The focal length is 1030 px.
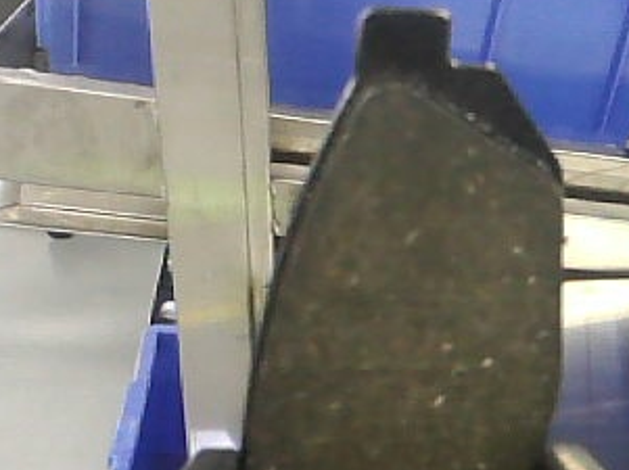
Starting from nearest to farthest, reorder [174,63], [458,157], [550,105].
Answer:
1. [458,157]
2. [174,63]
3. [550,105]

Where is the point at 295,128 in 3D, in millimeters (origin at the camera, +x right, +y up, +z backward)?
(-12, 70, -677)

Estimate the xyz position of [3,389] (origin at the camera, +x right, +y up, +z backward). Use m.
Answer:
(-0.570, -0.286, -1.949)

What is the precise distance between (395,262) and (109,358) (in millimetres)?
1986

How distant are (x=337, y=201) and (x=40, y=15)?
678 millimetres

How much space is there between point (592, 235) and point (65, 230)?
0.350m

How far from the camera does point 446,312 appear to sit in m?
0.114

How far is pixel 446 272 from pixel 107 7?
63.1 centimetres

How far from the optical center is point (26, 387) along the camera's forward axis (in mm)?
1955

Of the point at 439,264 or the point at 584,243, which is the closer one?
the point at 439,264

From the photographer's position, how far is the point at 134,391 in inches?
42.01

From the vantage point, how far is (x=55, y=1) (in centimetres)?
72.2

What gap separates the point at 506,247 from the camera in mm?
112

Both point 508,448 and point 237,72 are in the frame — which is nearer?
point 508,448

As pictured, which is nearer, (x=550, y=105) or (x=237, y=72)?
(x=237, y=72)

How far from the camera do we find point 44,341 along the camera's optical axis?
6.869 ft

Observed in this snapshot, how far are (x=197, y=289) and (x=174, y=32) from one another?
164 mm

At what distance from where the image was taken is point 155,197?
68.4cm

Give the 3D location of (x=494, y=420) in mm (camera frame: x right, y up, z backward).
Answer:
(20, -21, -115)

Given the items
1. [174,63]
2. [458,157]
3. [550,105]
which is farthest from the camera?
[550,105]

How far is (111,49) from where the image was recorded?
2.361ft

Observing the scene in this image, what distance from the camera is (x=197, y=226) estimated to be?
64.2 centimetres
